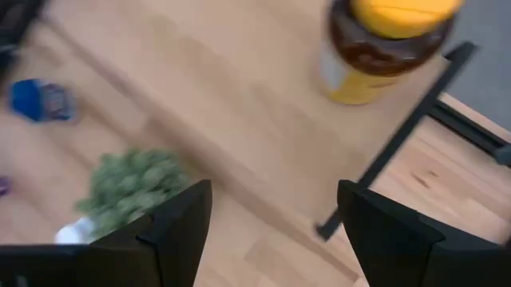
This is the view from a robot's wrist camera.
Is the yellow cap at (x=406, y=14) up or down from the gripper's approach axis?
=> Up.
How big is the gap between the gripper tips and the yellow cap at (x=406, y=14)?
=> Roughly 0.104 m.
